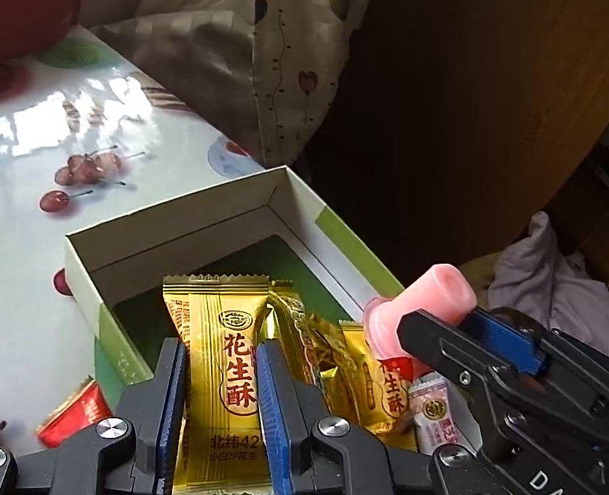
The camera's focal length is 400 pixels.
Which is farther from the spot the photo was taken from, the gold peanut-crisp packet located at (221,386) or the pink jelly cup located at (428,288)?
the pink jelly cup
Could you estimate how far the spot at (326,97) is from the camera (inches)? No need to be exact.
25 in
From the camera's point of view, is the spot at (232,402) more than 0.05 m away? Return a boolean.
true
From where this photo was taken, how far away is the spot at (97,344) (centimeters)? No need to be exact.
16 cm
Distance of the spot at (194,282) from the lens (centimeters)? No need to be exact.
14 cm
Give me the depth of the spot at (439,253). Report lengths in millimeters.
957 mm
